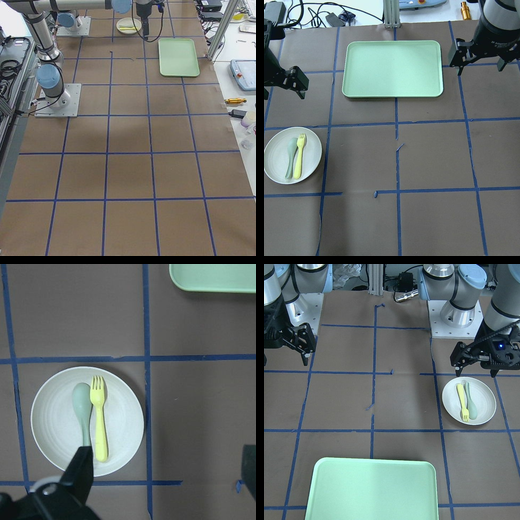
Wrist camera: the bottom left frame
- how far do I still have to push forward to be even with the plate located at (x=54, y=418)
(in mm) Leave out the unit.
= 283
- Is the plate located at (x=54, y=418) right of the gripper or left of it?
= left
